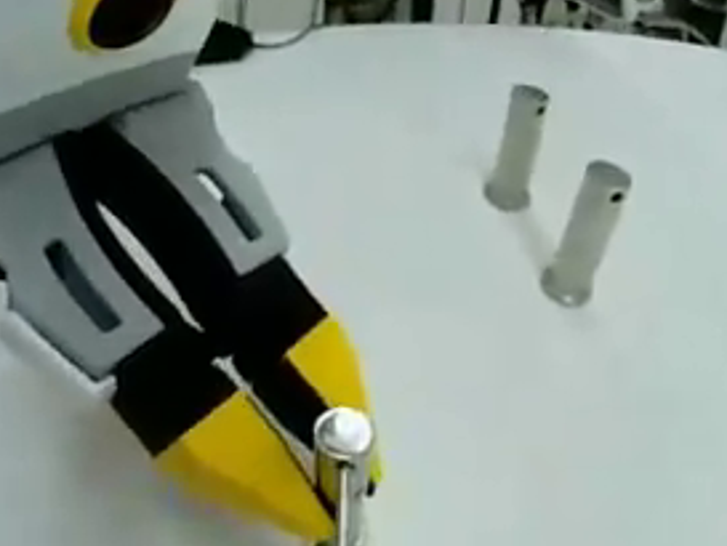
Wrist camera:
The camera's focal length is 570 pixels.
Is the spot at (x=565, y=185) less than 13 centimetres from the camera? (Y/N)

N

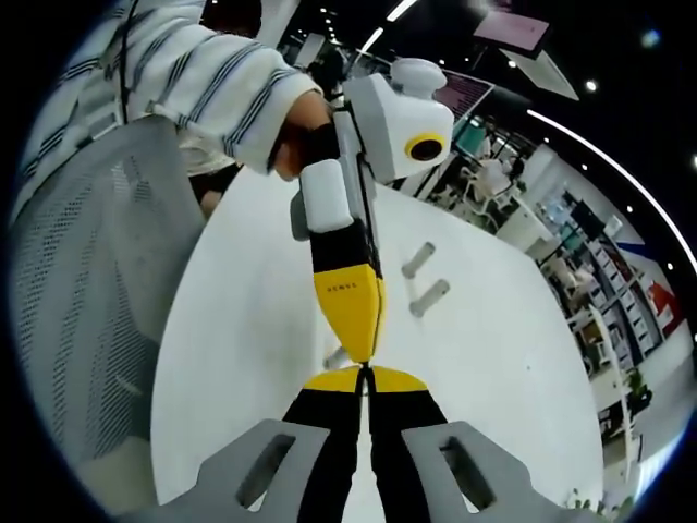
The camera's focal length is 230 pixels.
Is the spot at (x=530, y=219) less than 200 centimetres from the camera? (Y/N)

N

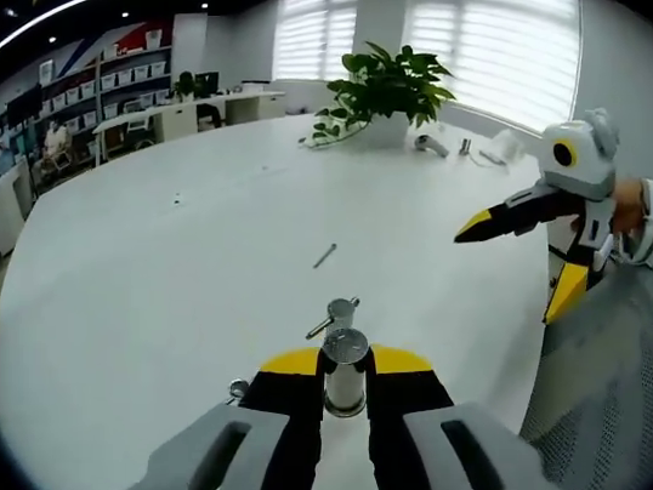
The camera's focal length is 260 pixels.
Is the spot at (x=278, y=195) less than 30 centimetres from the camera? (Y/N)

N

